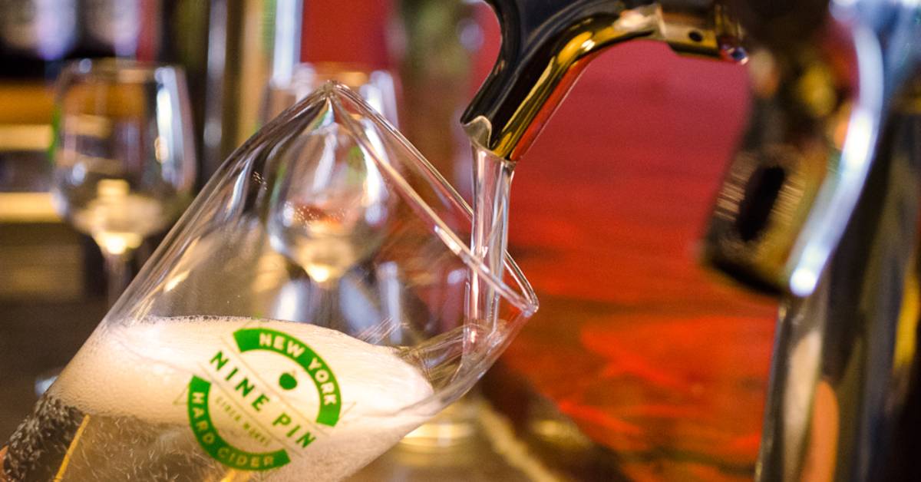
The green circular logo near (261, 400) measures 3cm across.
The overall length of the glass rim near (454, 198) works out to 7cm.
Seen from the camera, the green circular logo near (261, 400) lies at a depth of 39cm.
In camera coordinates, the glass rim near (454, 198) has a depth of 43cm.
